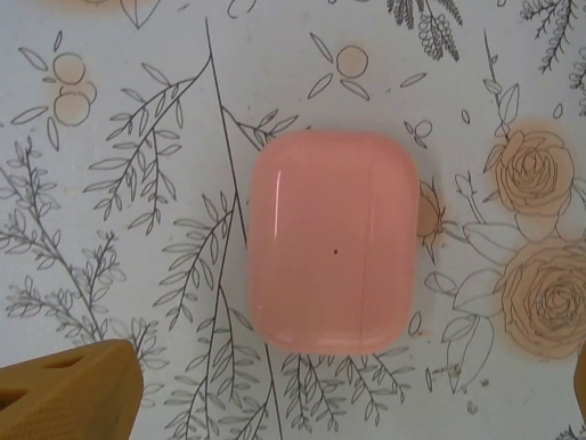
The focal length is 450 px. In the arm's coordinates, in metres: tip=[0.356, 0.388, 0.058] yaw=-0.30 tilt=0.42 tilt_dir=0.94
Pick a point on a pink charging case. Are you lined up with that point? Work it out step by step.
Pink charging case: pixel (334, 242)
Where the gripper would land: (346, 326)
Gap right in the image ≈ -0.002 m
Gap up in the image ≈ 0.021 m
Image right, in the arm's axes = (cos(yaw), sin(yaw)) = (cos(-0.30), sin(-0.30)) = (0.955, -0.296)
Image up, in the arm's axes = (-sin(yaw), cos(yaw)) = (0.296, 0.955)
Move = gap right × image right + gap up × image up = -0.002 × (0.955, -0.296) + 0.021 × (0.296, 0.955) = (0.004, 0.021) m
New position = tip + move = (0.356, 0.388) + (0.004, 0.021) = (0.360, 0.409) m
Distance to move = √(0.004² + 0.021²) = 0.021 m
Lined up (within 0.02 m)? 0.021 ≥ 0.02, so no
